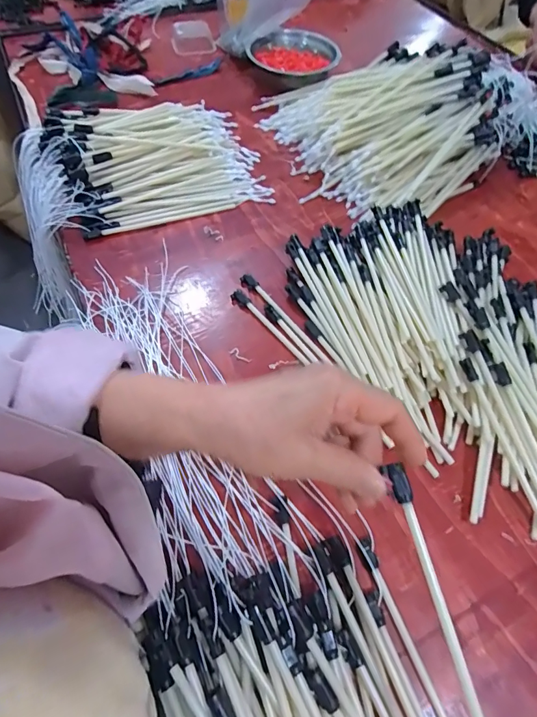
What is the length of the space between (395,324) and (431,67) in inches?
15.67

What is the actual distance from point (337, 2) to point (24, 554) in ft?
4.22

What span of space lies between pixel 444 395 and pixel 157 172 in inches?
17.96

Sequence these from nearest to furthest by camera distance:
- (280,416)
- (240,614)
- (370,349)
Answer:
(280,416) → (240,614) → (370,349)

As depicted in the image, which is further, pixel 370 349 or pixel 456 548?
pixel 370 349

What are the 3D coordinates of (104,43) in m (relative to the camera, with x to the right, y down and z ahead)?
(-0.308, -0.590, 0.766)

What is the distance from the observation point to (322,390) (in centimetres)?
22.9

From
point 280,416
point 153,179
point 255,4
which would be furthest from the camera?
point 255,4

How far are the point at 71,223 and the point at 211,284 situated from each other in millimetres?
198

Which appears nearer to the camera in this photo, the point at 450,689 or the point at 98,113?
the point at 450,689

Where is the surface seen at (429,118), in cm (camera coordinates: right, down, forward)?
(22.3, -33.2, 56.5)

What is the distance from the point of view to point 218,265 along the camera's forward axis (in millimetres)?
504

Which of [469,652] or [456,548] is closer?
[469,652]

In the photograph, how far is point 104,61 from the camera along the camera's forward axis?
0.71 m

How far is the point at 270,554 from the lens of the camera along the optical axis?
0.33m

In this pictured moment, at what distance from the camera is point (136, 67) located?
2.459 feet

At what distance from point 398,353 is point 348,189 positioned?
281 mm

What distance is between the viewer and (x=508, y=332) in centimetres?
42.1

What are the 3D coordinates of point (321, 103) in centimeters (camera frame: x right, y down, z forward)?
(7.7, -36.9, 59.0)

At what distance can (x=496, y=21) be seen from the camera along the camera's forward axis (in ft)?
4.64

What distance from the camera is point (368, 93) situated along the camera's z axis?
0.57 meters

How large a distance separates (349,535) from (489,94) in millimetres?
601

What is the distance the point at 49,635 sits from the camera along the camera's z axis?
169 mm
